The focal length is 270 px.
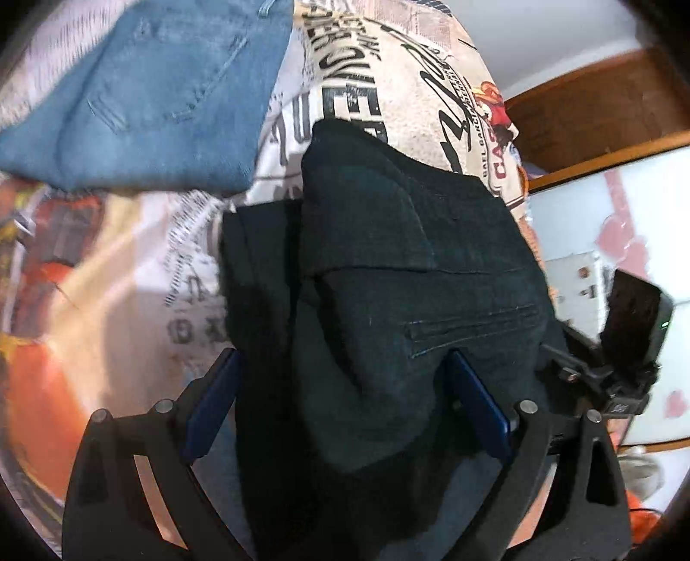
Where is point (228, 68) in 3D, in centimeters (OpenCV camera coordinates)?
(-9.4, -16.8, 14.6)

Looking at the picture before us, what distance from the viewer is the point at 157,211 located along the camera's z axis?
0.130 m

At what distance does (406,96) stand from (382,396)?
8.68 inches

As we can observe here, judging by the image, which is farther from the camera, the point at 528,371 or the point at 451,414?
the point at 528,371

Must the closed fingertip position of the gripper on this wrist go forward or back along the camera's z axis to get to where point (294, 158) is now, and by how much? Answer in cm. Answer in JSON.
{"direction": "forward", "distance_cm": 2.9}

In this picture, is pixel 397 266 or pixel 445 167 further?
pixel 445 167

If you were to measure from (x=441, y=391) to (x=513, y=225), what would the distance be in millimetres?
154

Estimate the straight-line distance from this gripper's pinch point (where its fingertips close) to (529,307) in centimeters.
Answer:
11.4

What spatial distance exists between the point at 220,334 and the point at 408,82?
0.827 feet

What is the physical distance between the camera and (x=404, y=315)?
3.75 inches

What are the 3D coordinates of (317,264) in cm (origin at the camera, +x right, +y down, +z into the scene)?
(-1.1, -0.5, 9.7)

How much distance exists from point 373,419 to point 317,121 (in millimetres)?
148

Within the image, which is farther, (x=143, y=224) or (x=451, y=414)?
(x=143, y=224)

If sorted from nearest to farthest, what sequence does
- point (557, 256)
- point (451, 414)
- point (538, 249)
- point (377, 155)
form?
point (451, 414) < point (377, 155) < point (538, 249) < point (557, 256)

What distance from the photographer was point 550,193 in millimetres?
1030

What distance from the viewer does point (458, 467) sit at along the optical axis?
8.5 centimetres

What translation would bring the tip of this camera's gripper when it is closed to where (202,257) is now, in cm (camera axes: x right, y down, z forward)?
(-8.3, -4.7, 0.8)

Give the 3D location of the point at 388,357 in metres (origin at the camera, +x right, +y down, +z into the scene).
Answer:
(0.014, 0.027, 0.087)

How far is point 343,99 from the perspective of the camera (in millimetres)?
161

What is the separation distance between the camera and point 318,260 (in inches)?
3.82

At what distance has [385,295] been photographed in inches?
3.72

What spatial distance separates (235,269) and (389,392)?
8.2cm

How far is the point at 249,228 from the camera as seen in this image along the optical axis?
118 mm

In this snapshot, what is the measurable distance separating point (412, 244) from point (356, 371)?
5.4 centimetres

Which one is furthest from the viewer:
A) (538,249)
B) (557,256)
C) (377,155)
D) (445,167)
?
(557,256)

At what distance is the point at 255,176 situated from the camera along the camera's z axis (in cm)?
14.6

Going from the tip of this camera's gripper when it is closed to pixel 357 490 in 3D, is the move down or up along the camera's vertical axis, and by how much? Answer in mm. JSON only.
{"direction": "down", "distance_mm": 42}
